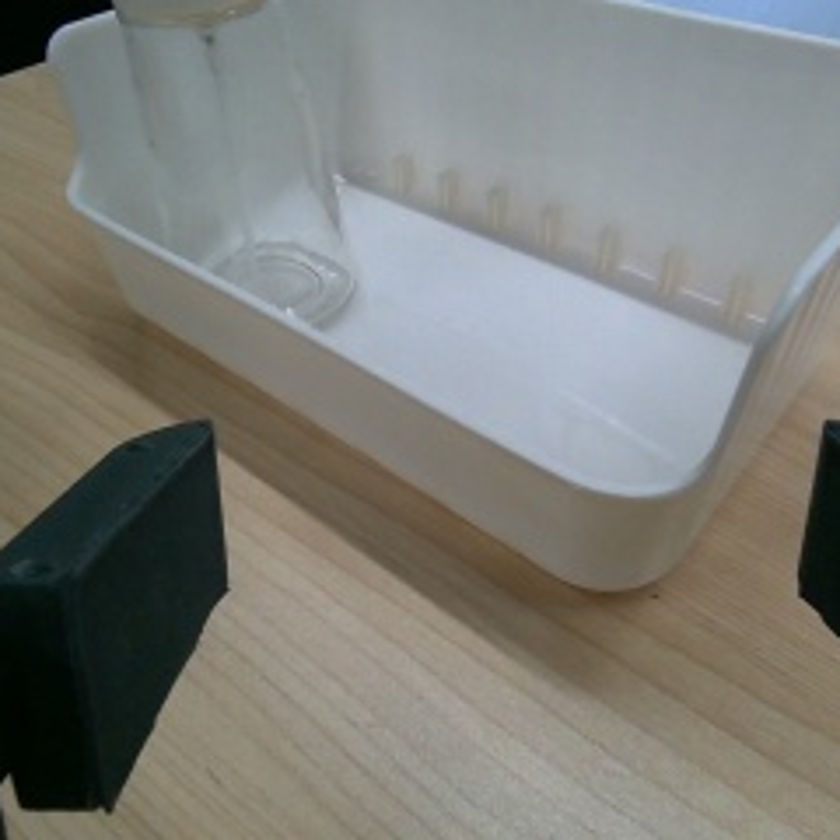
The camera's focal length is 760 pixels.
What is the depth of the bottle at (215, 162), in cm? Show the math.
True span ≈ 5.0 cm
Edges: (153, 174), (319, 144)
Span in the image = √((319 − 153)² + (174 − 144)²) = 169 px
Distance from the camera = focal length × true span ÷ span in the image = 760 × 5.0 ÷ 169 = 22.5 cm
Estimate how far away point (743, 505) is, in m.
0.208
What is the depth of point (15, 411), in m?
0.245
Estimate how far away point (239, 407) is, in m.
0.243
